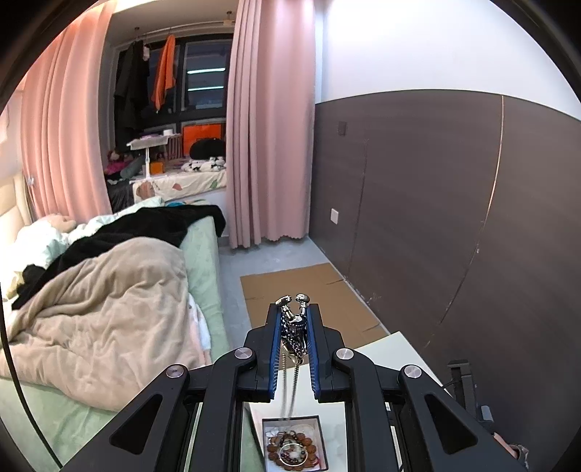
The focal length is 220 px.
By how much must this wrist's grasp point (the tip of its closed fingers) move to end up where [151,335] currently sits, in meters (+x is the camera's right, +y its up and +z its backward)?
(-0.341, -0.166, -0.306)

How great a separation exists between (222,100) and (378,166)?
6.907 ft

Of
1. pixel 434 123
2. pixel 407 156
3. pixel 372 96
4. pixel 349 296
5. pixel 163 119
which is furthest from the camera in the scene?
pixel 163 119

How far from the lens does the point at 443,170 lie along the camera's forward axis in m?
0.663

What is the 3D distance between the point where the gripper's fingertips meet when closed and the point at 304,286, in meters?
1.334

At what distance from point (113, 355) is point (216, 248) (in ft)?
2.476

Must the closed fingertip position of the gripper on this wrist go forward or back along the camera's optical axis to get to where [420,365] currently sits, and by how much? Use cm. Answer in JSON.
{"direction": "forward", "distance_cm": 32.2}

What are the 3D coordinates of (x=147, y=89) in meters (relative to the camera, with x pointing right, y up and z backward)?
(-1.479, 1.662, -1.460)

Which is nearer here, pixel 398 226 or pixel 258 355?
pixel 258 355

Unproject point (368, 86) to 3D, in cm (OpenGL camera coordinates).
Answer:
(43.6, 94.5, -96.0)

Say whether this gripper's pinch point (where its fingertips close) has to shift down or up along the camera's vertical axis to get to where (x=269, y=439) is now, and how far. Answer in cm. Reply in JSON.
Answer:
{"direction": "down", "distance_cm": 31.7}

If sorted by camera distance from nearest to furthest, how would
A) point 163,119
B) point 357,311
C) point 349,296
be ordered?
point 357,311 → point 349,296 → point 163,119

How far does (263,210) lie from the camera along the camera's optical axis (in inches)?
68.37

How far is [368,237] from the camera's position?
3.979 ft

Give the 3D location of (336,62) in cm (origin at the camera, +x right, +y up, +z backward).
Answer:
(31.9, 136.9, -115.2)

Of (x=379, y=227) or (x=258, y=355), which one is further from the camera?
(x=379, y=227)

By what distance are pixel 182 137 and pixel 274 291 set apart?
187.4 centimetres

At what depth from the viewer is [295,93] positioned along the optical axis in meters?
1.340

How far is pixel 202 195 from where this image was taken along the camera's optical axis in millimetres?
1586

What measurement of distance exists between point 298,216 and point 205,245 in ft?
3.241

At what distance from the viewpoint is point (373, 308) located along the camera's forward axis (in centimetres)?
122.4

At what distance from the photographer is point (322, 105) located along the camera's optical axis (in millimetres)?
1400

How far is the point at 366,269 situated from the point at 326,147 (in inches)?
35.64

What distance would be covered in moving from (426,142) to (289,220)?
4.220 ft

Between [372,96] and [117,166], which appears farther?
[117,166]

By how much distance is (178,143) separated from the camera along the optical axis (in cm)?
193.4

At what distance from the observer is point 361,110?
3.400 ft
